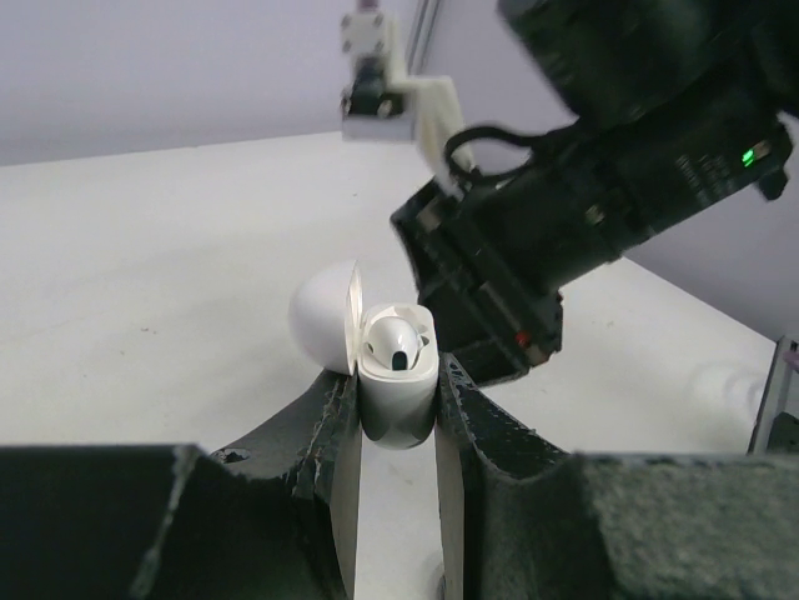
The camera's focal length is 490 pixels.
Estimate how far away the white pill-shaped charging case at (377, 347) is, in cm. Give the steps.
Physical size ≈ 4.8 cm
Endpoints: (321, 271), (433, 421)
Size in pixels = sqrt((433 - 321)^2 + (421 - 271)^2) = 187 px
Depth = focal length * physical size / size in pixels = 490 * 4.8 / 187 = 12.6 cm
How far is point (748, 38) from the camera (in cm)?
16.1
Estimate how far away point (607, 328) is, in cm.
55.3
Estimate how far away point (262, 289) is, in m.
0.449
